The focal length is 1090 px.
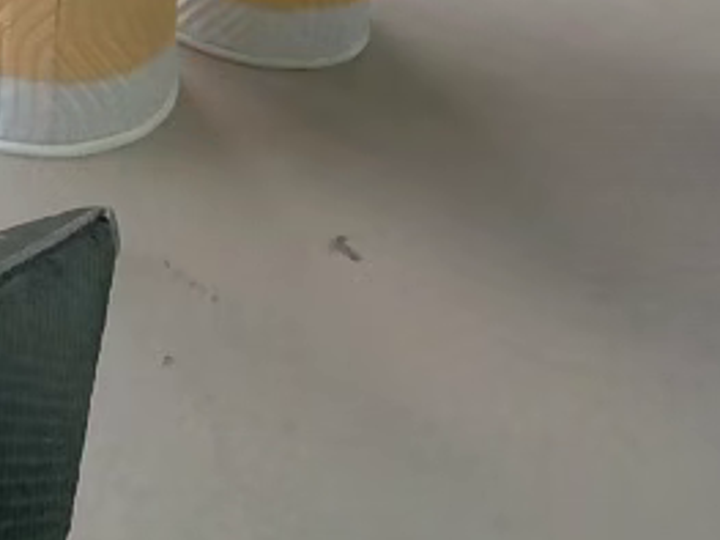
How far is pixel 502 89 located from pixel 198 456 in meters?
0.164

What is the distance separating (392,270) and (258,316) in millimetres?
35

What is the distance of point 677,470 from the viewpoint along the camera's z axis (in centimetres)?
21.1

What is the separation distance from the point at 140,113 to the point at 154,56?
0.046ft

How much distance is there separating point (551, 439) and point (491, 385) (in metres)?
0.016

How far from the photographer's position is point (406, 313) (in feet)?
0.745

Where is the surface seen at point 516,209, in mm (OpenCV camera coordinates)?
(39, -15, 265)

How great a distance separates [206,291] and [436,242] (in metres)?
0.057

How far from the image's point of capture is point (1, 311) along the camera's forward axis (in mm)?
77

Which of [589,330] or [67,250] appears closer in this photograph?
[67,250]

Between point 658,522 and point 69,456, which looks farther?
point 658,522

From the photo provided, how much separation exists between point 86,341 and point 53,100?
158mm

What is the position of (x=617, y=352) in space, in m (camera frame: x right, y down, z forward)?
(0.055, 0.017, 0.233)

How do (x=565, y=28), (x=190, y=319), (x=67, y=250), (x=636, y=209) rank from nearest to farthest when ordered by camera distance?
(x=67, y=250) → (x=190, y=319) → (x=636, y=209) → (x=565, y=28)

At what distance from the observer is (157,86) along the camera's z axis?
25.6cm

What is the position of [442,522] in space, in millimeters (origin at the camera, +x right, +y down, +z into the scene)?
(14, 43, 189)

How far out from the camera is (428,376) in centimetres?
21.5

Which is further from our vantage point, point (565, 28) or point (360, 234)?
point (565, 28)

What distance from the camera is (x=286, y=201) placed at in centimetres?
24.8

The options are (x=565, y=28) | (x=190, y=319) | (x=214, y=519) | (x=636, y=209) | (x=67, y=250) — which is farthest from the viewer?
(x=565, y=28)

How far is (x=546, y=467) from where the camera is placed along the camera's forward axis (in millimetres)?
204

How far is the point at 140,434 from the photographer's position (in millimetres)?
188

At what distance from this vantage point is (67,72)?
0.777 ft
